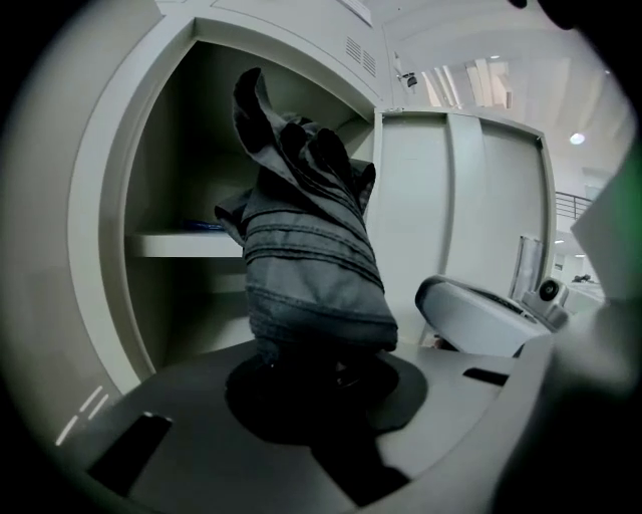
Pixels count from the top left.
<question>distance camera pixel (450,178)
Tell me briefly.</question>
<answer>Somewhere near 13.6 cm.</answer>
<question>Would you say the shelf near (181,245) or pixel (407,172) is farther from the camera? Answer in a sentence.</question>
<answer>Pixel (407,172) is farther.</answer>
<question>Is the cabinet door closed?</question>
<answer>No, it's open.</answer>
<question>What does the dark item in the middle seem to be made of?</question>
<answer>It seems to be made of fabric.</answer>
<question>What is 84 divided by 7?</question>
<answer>84 divided by 7 is 12.</answer>
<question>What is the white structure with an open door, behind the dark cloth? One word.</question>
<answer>Cabinet</answer>
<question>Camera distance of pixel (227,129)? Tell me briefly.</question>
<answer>Somewhere near 24.4 cm.</answer>
